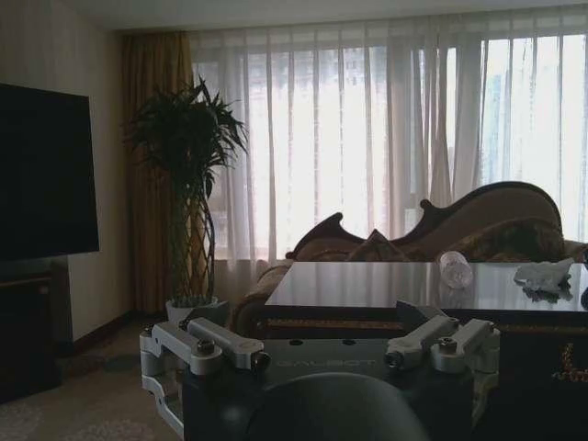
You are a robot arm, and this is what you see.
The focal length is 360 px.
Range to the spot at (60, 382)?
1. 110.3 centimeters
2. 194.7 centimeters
2
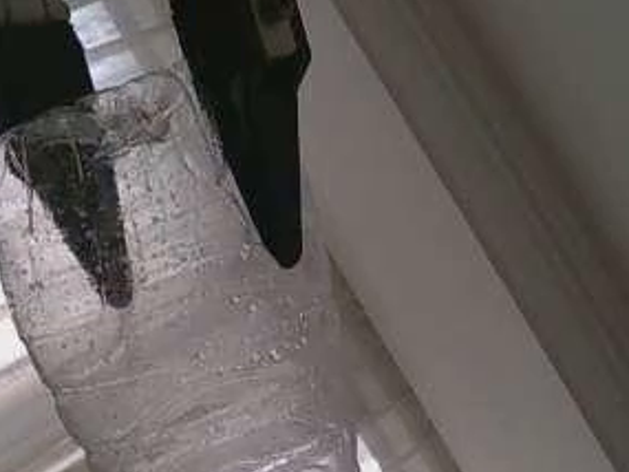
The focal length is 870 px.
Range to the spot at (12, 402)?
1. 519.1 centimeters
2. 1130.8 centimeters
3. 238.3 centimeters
3
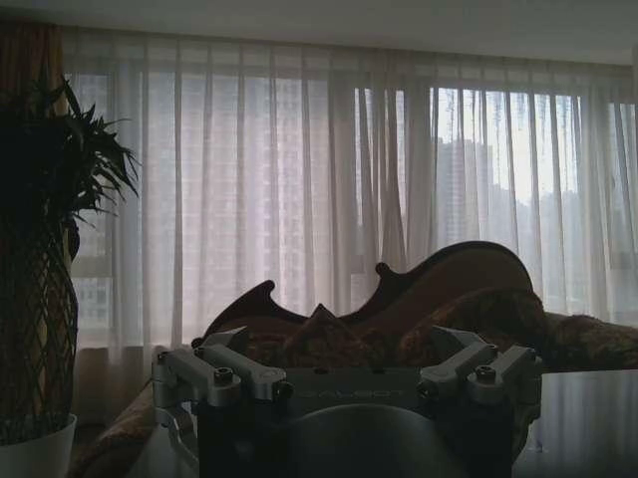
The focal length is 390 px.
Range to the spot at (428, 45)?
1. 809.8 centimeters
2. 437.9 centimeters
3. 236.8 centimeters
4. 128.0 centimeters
3
